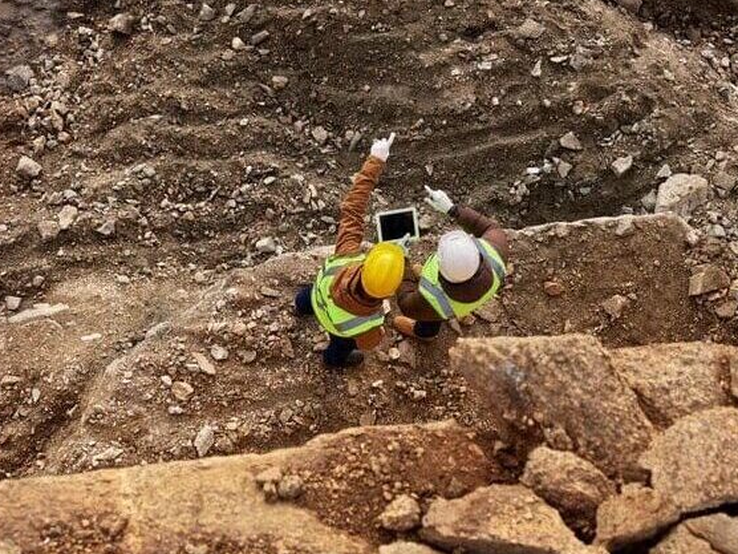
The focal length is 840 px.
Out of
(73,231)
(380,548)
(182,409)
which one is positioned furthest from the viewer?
(73,231)

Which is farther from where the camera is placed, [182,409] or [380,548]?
[182,409]

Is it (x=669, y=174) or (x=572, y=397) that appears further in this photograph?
(x=669, y=174)

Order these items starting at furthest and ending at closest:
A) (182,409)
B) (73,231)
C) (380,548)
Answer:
(73,231), (182,409), (380,548)

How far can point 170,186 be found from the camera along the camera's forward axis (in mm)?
5803

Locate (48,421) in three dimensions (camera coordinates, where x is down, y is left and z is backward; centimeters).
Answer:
(82, 182, -471)

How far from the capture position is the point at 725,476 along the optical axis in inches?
138

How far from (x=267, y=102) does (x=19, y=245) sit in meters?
2.00

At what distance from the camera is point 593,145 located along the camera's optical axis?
19.8ft

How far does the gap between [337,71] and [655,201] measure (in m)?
2.43

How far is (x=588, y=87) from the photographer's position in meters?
6.05

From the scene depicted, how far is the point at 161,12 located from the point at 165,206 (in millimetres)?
1532

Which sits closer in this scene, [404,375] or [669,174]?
[404,375]

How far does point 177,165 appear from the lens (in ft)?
19.1

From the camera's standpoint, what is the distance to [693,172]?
5.91 meters

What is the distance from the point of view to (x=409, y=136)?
604 centimetres

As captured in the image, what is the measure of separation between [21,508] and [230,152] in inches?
124

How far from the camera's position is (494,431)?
4.01m

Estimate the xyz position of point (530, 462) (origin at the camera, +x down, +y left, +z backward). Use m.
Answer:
(0.79, -0.68, -3.58)

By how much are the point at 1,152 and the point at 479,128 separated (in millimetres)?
3391

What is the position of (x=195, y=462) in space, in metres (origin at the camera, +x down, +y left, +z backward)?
(0.84, 0.79, -3.79)

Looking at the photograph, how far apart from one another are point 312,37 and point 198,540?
3.92m

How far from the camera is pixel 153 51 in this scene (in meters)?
6.09
